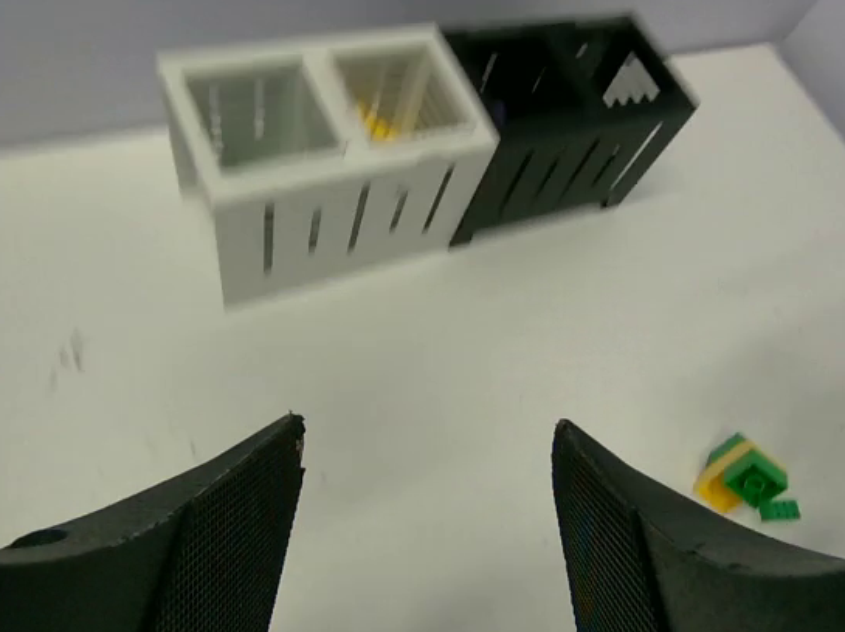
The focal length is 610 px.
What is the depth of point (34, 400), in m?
0.38
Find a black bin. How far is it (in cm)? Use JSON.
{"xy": [568, 127], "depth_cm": 42.6}
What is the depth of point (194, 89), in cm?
36.9
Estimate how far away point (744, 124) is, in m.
0.70
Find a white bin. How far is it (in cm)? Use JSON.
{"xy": [320, 174], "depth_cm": 35.4}
